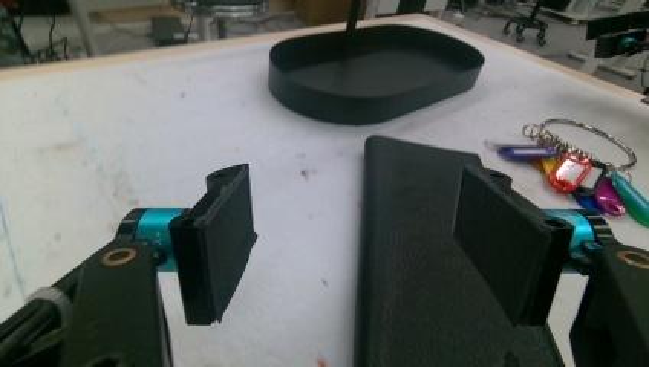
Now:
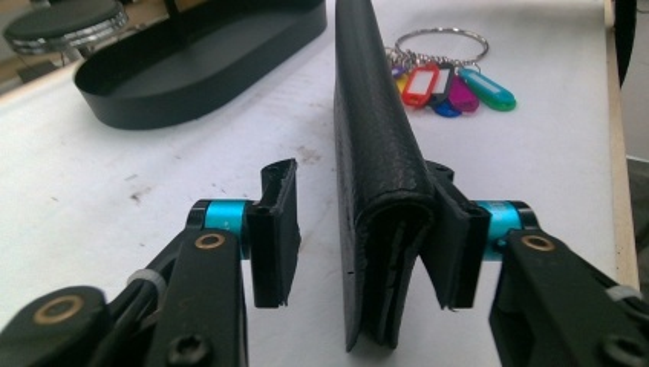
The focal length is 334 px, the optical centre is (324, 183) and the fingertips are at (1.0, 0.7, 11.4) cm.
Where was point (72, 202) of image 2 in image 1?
[251, 158]
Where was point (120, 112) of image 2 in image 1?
[292, 95]
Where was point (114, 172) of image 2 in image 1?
[285, 145]
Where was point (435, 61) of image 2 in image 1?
[586, 157]
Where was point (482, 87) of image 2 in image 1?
[631, 197]
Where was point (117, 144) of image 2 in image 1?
[287, 122]
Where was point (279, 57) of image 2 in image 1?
[433, 98]
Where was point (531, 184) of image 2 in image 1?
out of view
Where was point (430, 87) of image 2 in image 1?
[580, 179]
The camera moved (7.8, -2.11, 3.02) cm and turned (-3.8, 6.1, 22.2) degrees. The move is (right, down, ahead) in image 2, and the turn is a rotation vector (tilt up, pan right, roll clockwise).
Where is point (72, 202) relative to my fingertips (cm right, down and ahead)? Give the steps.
Match in image 1: (251, 158)
Lens distortion: small
Without the rotation = (251, 158) rotated by (3.8, -6.1, -22.2) degrees = (205, 173)
Disparity in x = 205 - 72 = 133 px
Pixels from centre = 205 - 324 = -119 px
Depth = (focal length × move right - pixels from centre × move ahead) / disparity = (334 × 7.8 - (-119) × 3.02) / 133 = (2605.2 - (-359.38)) / 133 = 2964.58 / 133 = 22.3 cm
Right of the camera ≈ -17.1 cm
Down from the camera ≈ 1.3 cm
Offset = (right, down, depth) - fingertips = (-17.1, 1.3, 22.3) - (1.0, 0.7, 11.4) = (-18.1, 0.6, 10.9) cm
Is that point where the fingertips would close? no
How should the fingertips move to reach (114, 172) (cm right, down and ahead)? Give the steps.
Match in image 1: (285, 145)
Lens distortion: small
Without the rotation = (285, 145) rotated by (3.8, -6.1, -22.2) degrees = (233, 147)
Disparity in x = 233 - 114 = 119 px
Pixels from centre = 233 - 324 = -91 px
Depth = (focal length × move right - pixels from centre × move ahead) / disparity = (334 × 7.8 - (-91) × 3.02) / 119 = (2605.2 - (-274.82)) / 119 = 2880.02 / 119 = 24.2 cm
Right of the camera ≈ -15.4 cm
Down from the camera ≈ -0.9 cm
Offset = (right, down, depth) - fingertips = (-15.4, -0.9, 24.2) - (1.0, 0.7, 11.4) = (-16.4, -1.6, 12.8) cm
Is that point where the fingertips would close? no
